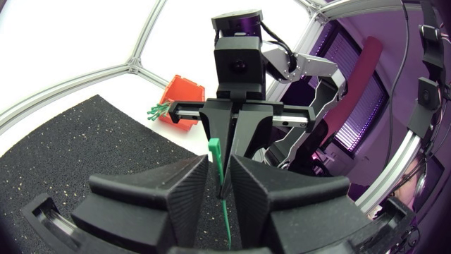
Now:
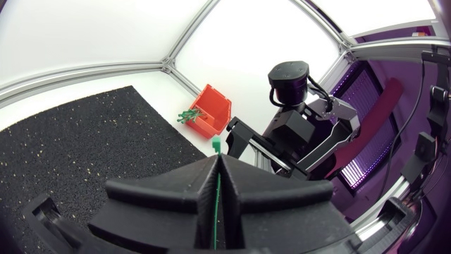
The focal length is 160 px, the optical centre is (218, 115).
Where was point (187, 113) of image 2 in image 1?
[156, 108]
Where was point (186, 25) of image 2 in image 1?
[144, 21]
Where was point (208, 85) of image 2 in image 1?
[176, 76]
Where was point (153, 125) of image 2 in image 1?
[124, 130]
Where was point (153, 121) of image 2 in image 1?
[124, 125]
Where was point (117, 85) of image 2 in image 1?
[83, 97]
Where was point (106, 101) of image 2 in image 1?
[73, 116]
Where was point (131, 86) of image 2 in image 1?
[97, 95]
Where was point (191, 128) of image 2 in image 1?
[165, 123]
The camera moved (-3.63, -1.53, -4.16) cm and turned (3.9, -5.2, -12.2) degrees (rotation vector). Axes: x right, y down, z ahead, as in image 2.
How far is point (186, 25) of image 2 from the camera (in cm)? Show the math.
In image 1: (144, 21)
Lens distortion: too large to triangulate
Depth by eye ≈ 74.8 cm
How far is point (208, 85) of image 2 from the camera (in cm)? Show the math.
In image 1: (176, 76)
Lens distortion: small
Without the rotation = (176, 76) rotated by (-3.9, 5.2, 12.2) degrees = (199, 82)
Parallax in x = 199 − 208 = -9 px, too small to triangulate
Depth by eye ≈ 72.6 cm
